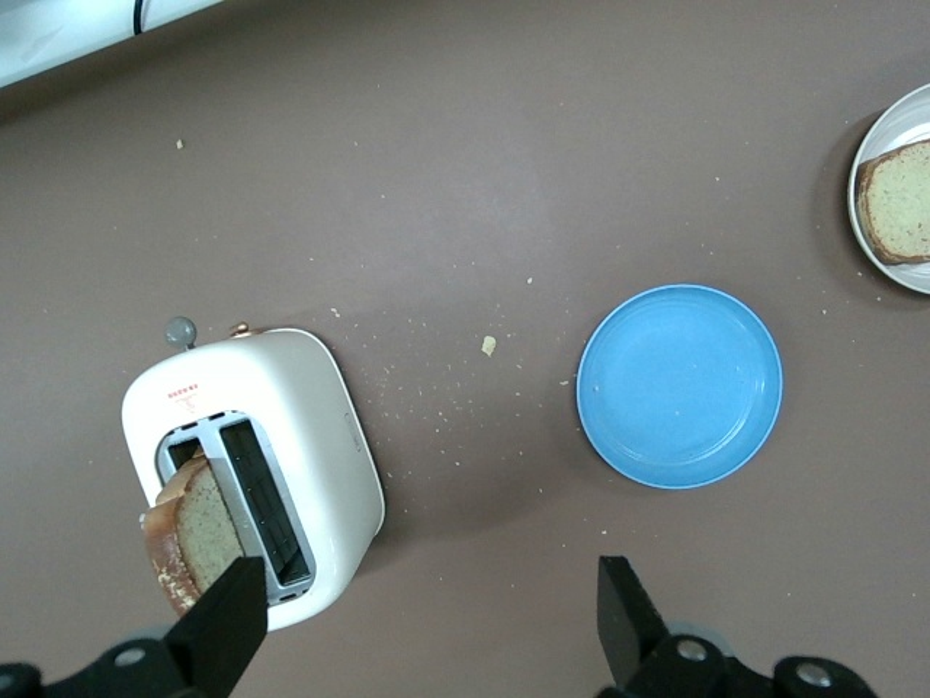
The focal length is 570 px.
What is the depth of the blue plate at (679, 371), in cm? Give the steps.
Real span ≈ 19.5 cm
Edge pixels: (577, 386), (781, 386)
Apparent span = 781 − 577 = 204 px
Distance from the camera = focal length × real span / apparent span = 570 × 19.5 / 204 = 54.5 cm
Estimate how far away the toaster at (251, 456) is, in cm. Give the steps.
Real span ≈ 21.5 cm
Edge pixels: (208, 343), (312, 613)
Apparent span = √((312 − 208)² + (613 − 343)²) = 289 px
Distance from the camera = focal length × real span / apparent span = 570 × 21.5 / 289 = 42.4 cm
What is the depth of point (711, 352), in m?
0.551
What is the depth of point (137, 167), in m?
0.550
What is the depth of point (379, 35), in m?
0.534
